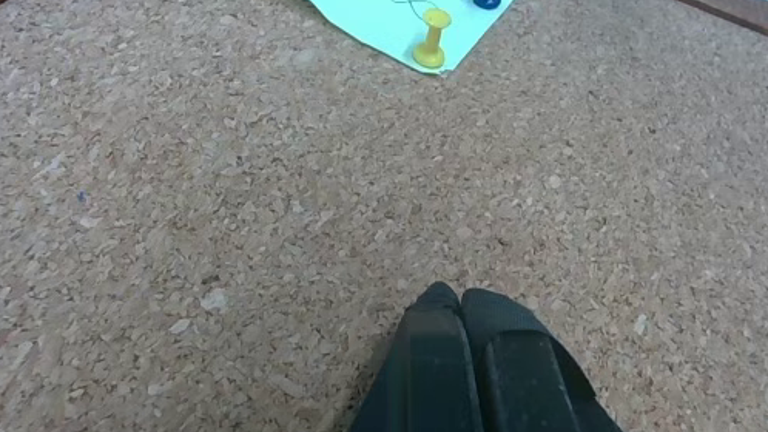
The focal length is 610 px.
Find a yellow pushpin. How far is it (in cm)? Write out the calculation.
Location: (429, 53)
Opposite edges: (426, 67), (437, 8)
Apparent span = sqrt((437 - 426)^2 + (67 - 8)^2) = 60 px
True span: about 1.4 cm
Depth = focal length * true span / apparent span = 610 * 1.4 / 60 = 14.2 cm
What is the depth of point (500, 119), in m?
0.140
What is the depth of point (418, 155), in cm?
12.8
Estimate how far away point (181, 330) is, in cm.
9.6
